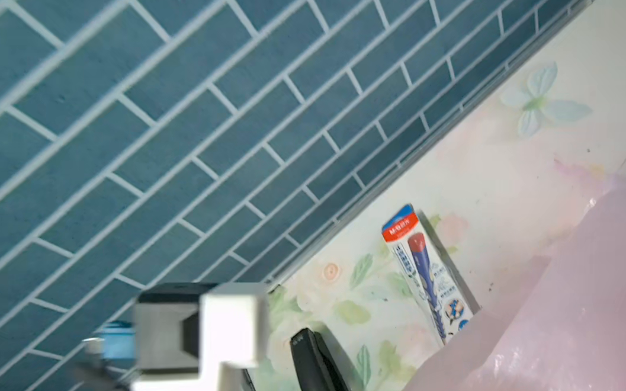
What depth would a depth sensor at the camera report for the spot at <415, 95>? Tell me briefly.
Answer: 21.6 inches from the camera.
I want to know how far the spot at <9, 269> is from the camera. Tell me briefly.
Answer: Roughly 18.6 inches from the viewpoint.
Tell me the distance from the viewpoint to the spot at <32, 201>. Tell me briefly.
Answer: 17.5 inches from the camera.
Work out how far the spot at <32, 201> is from the spot at <561, 110>. Tell me briefly.
Answer: About 22.6 inches apart.
